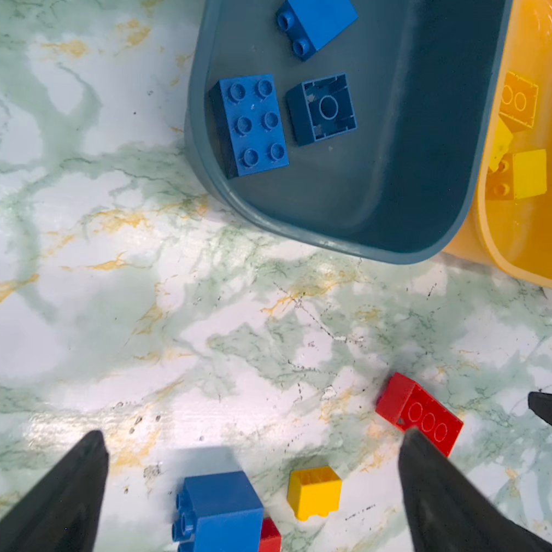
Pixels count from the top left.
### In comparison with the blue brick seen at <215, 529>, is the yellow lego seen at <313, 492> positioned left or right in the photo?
right

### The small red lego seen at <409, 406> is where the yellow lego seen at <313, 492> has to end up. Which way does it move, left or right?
right

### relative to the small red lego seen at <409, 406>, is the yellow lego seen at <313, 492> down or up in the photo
down

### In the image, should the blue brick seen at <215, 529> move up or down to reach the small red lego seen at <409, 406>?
up

